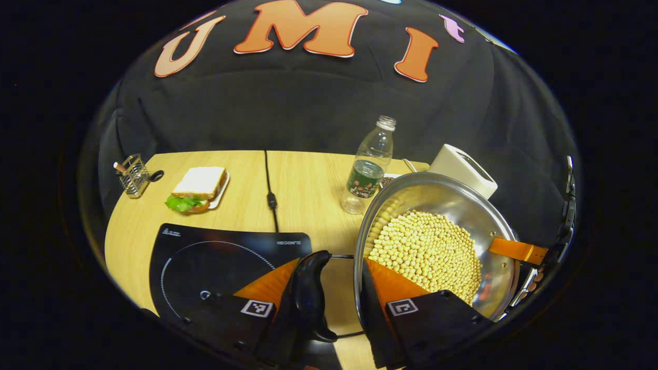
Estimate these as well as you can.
[request] I'm wondering how far the wooden table seen at (307, 179) is from point (314, 101). Answer in centimeters. Return JSON.
[reply] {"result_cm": 28.5}
[request] The wooden table seen at (307, 179): more than 20 cm from the lens or not? Return JSON.
[reply] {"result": true}
[request] Does point (430, 103) sit beyond the 37 cm mark from the camera? Return JSON.
[reply] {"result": true}
